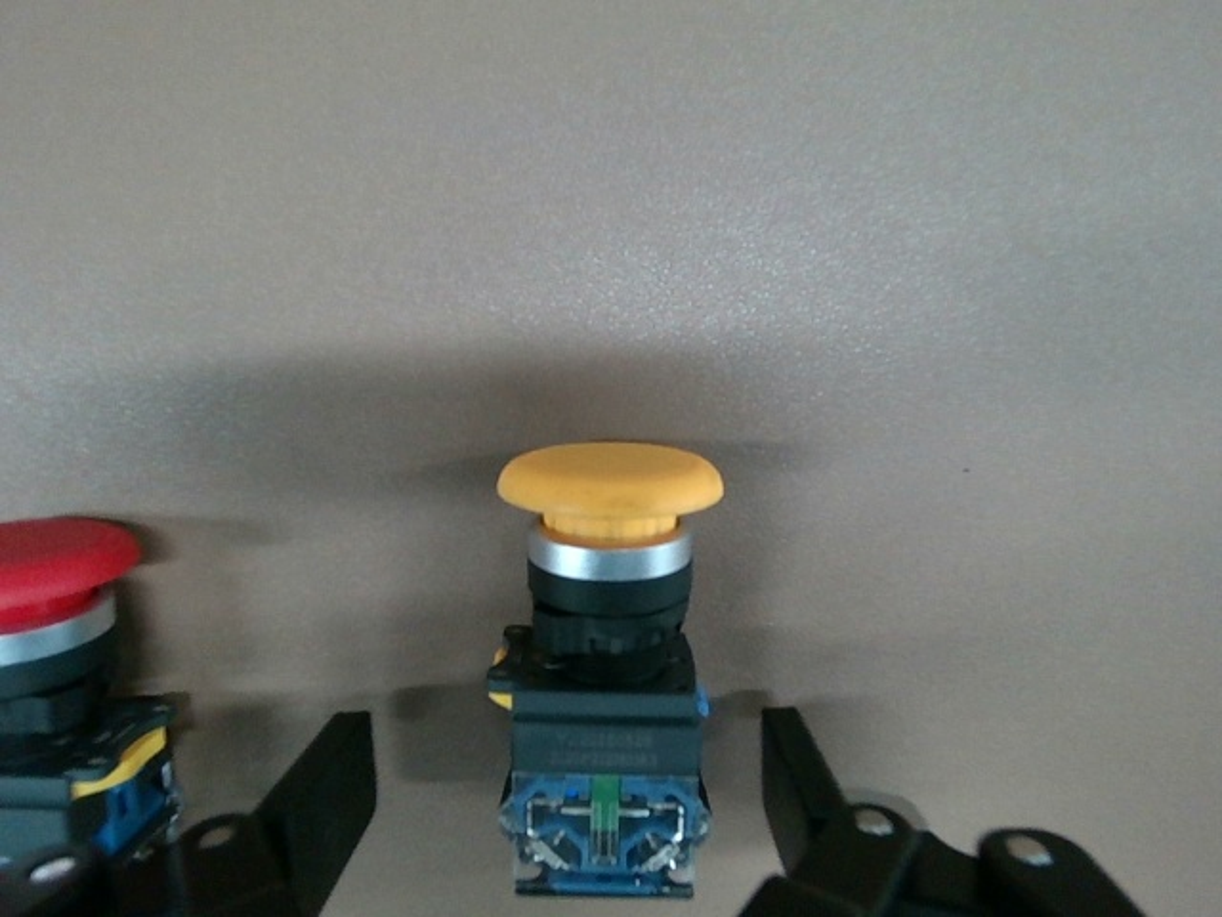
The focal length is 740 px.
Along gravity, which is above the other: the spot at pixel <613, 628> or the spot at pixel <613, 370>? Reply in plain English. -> The one that's higher is the spot at pixel <613, 628>.
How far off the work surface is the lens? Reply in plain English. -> The camera is 0.148 metres above the work surface.
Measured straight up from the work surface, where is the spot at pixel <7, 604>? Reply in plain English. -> The spot at pixel <7, 604> is 0.028 metres above the work surface.
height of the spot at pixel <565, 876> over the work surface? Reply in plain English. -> Relative to the work surface, the height of the spot at pixel <565, 876> is 0.026 metres.
